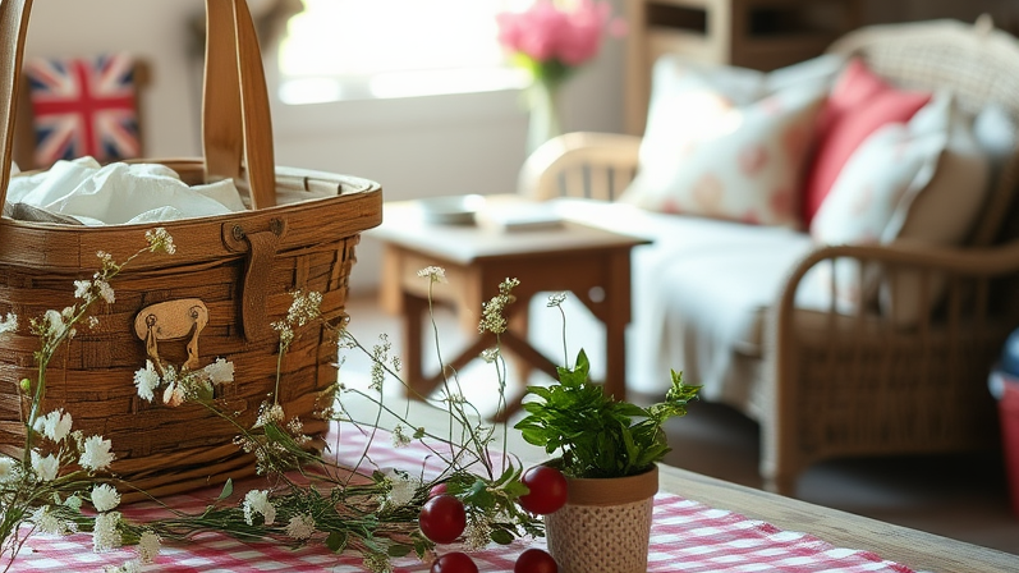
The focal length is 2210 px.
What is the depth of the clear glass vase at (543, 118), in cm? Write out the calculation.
Opposite edges: (535, 81), (536, 149)
Real span ≈ 17.3 cm
Span in pixels = √((536 - 535)² + (149 - 81)²) = 68 px
Distance = focal length × real span / span in pixels = 2210 × 17.3 / 68 = 562.2 cm
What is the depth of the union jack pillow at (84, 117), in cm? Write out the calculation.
Opposite edges: (31, 110), (139, 110)
Real span ≈ 28.4 cm
Span in pixels = 139 - 31 = 108 px
Distance = focal length × real span / span in pixels = 2210 × 28.4 / 108 = 581.1 cm
